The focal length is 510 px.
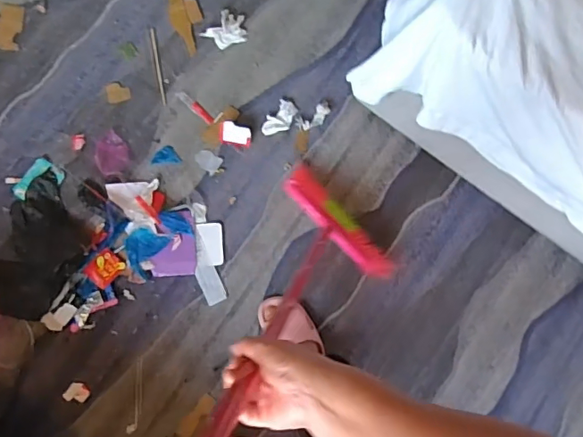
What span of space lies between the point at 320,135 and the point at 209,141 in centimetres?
27.0

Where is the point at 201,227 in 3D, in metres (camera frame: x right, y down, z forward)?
(-0.209, 0.022, 1.167)

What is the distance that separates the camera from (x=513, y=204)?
1.195m

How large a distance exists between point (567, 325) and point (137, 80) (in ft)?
3.926

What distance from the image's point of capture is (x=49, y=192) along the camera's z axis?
112.5 centimetres

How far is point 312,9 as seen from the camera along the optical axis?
4.146 feet

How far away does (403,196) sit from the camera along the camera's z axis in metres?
1.233

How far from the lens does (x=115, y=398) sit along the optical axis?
3.683 feet

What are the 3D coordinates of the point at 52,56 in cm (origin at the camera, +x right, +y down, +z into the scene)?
(-55.5, -37.6, 115.9)

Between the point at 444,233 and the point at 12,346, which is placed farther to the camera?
the point at 444,233

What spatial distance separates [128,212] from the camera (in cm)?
113.3

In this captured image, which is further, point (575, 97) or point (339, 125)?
point (339, 125)

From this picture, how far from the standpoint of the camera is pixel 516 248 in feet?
4.145

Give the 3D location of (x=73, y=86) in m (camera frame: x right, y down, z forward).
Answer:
(-0.506, -0.308, 1.162)

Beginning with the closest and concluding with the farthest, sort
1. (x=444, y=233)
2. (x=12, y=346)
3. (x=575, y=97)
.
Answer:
(x=575, y=97) < (x=12, y=346) < (x=444, y=233)

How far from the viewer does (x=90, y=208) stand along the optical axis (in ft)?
3.716

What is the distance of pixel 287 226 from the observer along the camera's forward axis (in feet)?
3.957

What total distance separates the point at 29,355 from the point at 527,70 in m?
1.129

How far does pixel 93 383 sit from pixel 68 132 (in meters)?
0.570

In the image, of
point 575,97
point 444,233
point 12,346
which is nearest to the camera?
point 575,97

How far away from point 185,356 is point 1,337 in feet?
1.302

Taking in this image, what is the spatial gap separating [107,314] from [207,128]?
1.584 ft

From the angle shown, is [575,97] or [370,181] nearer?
[575,97]
